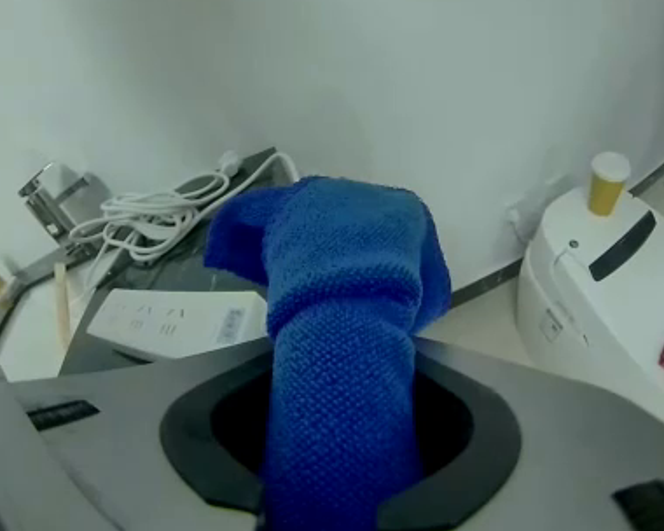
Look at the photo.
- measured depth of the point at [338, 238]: 80mm.
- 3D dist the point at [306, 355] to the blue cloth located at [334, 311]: 13mm.
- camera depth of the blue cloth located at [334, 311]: 72mm.
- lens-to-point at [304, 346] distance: 70mm.
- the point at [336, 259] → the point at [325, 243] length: 7mm.
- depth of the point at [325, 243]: 80mm.
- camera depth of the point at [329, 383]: 66mm.
